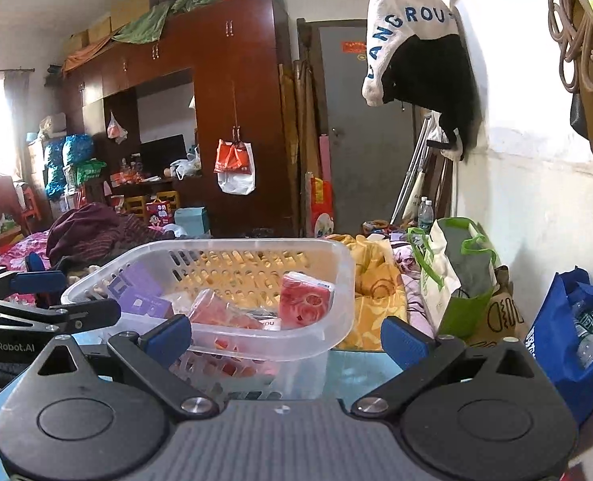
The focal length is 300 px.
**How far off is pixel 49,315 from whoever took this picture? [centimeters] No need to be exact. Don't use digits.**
Twelve centimetres

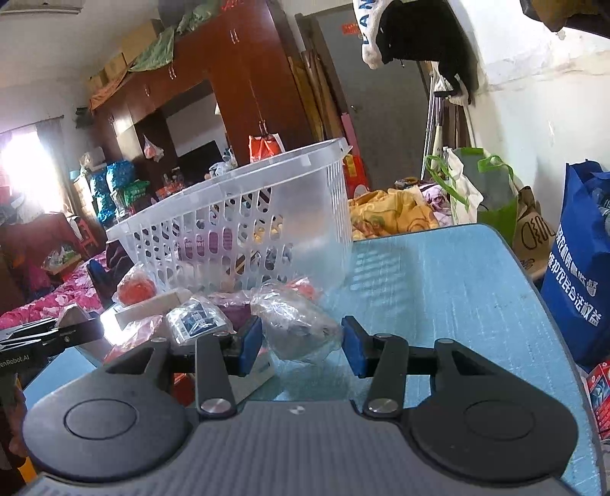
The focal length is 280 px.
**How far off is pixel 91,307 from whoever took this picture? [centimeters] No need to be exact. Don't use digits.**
One hundred seven centimetres

